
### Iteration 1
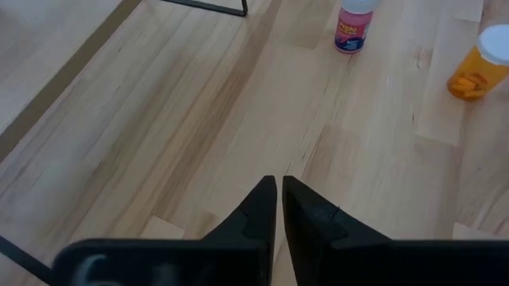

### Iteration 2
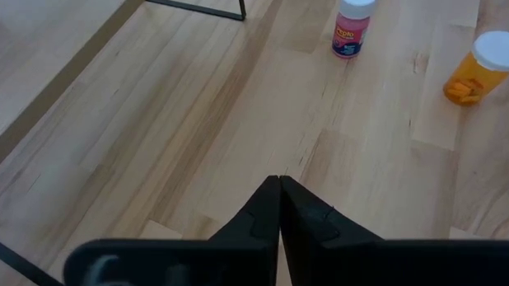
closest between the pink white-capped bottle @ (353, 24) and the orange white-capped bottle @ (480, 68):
The orange white-capped bottle.
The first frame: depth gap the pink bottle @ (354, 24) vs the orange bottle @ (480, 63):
52 mm.
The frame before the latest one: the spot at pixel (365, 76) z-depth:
322 mm.
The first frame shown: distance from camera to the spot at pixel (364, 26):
307 mm.
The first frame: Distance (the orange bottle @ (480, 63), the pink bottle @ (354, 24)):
130 mm.
